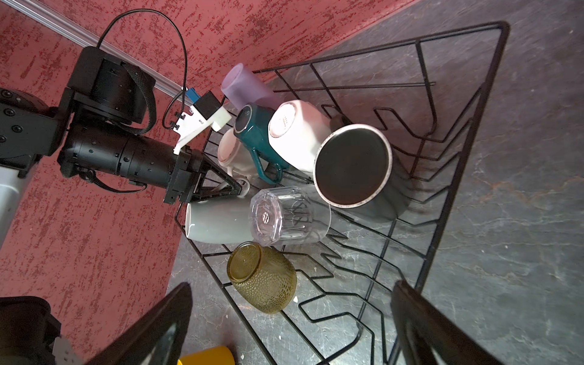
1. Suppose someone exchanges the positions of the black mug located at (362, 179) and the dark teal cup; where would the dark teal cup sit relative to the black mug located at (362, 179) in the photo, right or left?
right
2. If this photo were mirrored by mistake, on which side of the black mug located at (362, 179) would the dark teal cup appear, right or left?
right
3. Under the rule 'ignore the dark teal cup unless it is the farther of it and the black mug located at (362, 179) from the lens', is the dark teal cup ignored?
no
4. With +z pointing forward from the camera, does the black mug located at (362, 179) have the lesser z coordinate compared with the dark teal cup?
yes
